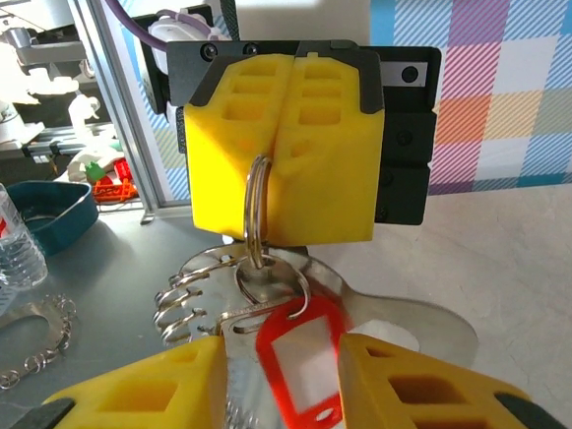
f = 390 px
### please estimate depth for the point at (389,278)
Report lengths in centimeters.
Approximately 56.5 centimeters.

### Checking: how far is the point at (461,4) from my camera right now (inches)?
Somewhere near 23.3 inches.

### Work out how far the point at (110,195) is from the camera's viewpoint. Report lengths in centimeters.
82.5 centimeters or so.

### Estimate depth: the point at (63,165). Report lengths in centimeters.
The depth is 109.2 centimeters.

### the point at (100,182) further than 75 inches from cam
No

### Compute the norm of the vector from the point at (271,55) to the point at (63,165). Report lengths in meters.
Roughly 1.171 meters.

